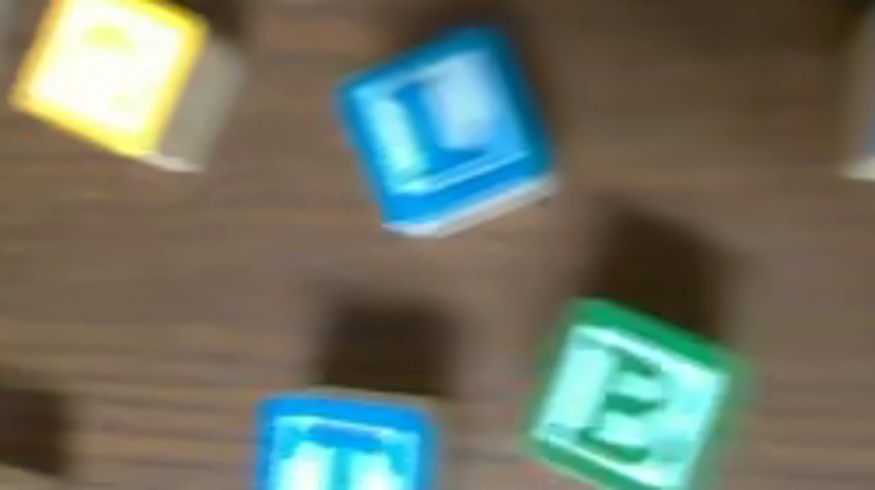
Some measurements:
Query: If I'm looking through this camera, how far away is the green-topped cube located at [642, 386]?
Result: 19.8 cm.
Query: Judging by the image, how wide do you think the green-topped cube located at [642, 386] is?
Result: 3.1 cm.
Query: What distance separates the yellow cube located at [127, 78] from the green-topped cube located at [642, 386]?
Result: 11.4 cm.
Query: How wide do my fingers need to spread to hold the yellow cube located at [127, 78]?
Result: 4.2 cm.
